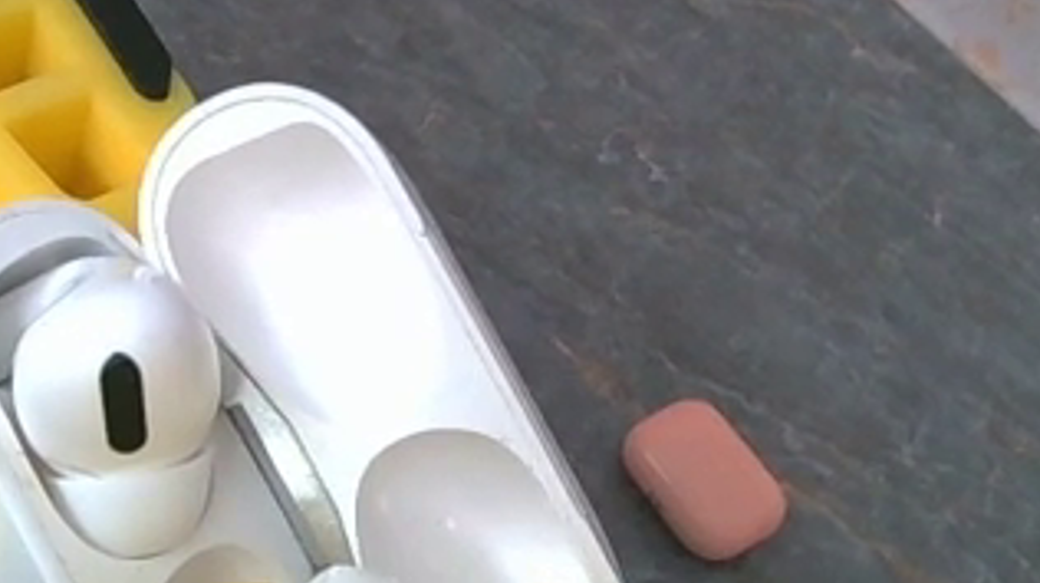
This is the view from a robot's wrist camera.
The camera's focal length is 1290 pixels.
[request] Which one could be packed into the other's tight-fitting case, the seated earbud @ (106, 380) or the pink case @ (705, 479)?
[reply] The seated earbud.
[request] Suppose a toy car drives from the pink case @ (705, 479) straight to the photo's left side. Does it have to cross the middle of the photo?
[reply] Yes.
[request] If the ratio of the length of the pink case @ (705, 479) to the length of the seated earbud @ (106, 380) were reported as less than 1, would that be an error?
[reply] Yes.
